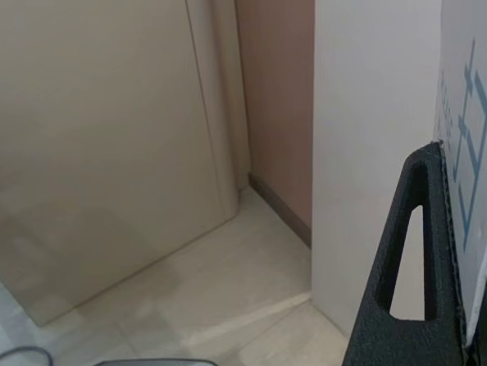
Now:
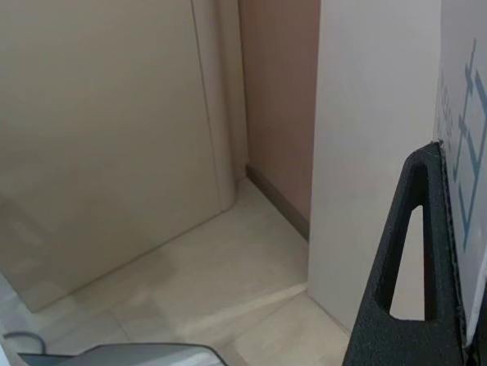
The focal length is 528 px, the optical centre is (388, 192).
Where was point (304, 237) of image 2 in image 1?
[307, 244]
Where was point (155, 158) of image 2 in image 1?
[157, 171]
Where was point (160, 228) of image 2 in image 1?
[163, 239]
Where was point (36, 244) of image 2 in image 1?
[40, 260]
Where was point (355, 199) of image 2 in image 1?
[355, 210]
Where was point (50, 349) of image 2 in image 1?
[56, 364]
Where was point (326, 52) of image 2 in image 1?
[322, 66]
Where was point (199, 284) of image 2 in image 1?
[203, 295]
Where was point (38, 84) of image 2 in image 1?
[37, 102]
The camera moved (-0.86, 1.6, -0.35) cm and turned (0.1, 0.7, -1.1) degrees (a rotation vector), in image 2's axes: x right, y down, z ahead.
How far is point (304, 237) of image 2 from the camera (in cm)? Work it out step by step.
Match in image 1: (307, 244)
Lens distortion: small
Without the rotation = (307, 244) rotated by (-0.1, -0.7, 1.1) degrees = (299, 243)
Shift in y = 243 − 237 = 6 px, too small to triangulate
Depth by eye ≈ 107.0 cm
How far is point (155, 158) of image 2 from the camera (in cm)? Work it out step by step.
Match in image 1: (157, 171)
Lens distortion: small
Without the rotation = (157, 171) rotated by (-0.1, -0.7, 1.1) degrees = (150, 167)
Shift in y = 167 − 158 = 9 px, too small to triangulate
Depth by eye ≈ 91.4 cm
